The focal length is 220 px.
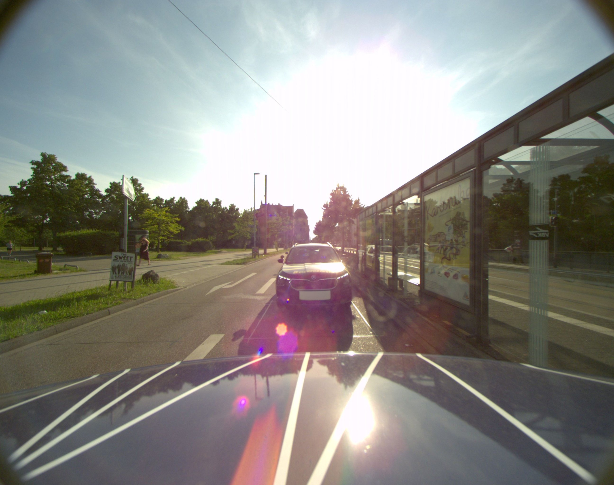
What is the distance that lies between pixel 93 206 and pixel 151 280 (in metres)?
39.4

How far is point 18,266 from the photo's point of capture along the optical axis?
13.6 m

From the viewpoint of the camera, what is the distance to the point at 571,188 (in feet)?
58.6

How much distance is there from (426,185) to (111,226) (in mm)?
48394

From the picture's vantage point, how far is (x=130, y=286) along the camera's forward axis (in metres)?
6.46

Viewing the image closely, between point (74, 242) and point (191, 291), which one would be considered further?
point (74, 242)

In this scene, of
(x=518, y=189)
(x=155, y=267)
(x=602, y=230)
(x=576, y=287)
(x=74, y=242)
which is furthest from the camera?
(x=74, y=242)

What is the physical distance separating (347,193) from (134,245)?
68.8ft

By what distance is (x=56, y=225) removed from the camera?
31.8 meters

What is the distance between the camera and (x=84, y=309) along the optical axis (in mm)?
5207

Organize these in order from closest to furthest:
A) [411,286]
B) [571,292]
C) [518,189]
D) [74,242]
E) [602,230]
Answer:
[518,189], [411,286], [571,292], [602,230], [74,242]

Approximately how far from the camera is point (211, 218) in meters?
54.1

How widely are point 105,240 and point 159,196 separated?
2497cm

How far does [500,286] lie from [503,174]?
27.4ft

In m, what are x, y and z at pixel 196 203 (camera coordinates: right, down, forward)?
(-27.56, -10.17, 53.12)

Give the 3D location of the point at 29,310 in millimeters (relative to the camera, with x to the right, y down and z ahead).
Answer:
(-6314, 1490, 4878)

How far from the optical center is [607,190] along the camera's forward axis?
17.0m

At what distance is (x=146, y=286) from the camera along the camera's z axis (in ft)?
25.1

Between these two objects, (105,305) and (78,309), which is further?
(105,305)

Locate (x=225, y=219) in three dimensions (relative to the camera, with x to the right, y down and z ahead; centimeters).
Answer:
(-2179, -661, 5704)

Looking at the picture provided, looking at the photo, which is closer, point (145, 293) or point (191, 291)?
point (145, 293)

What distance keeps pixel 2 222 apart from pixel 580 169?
3106 centimetres

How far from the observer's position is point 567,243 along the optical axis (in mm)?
22675
